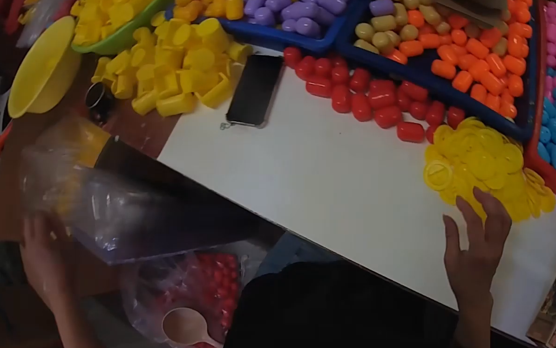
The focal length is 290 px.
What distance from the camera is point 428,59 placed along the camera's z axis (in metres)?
0.489

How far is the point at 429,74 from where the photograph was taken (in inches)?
18.00

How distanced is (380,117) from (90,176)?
1.904 ft

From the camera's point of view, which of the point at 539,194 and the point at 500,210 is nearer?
the point at 500,210

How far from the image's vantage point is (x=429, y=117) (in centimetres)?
43.2

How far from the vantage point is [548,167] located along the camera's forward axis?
329mm

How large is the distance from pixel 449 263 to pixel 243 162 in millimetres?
358

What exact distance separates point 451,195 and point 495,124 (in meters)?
0.151

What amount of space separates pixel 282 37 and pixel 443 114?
12.11 inches

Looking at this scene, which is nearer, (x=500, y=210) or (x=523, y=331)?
(x=500, y=210)

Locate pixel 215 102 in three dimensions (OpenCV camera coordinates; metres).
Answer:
(-0.118, -0.135, 0.516)

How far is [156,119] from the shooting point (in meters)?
0.550

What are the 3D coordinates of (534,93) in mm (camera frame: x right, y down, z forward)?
(453, -171, 349)

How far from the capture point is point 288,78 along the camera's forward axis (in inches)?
20.25

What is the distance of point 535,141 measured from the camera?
0.338 m

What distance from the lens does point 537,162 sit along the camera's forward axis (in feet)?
1.097

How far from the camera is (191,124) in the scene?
52.2 cm

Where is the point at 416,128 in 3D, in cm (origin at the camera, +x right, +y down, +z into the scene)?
(22.5, -8.1, 43.1)

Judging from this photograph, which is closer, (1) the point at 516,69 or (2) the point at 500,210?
(2) the point at 500,210

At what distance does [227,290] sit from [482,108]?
100.8 centimetres

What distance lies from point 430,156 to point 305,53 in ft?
0.912
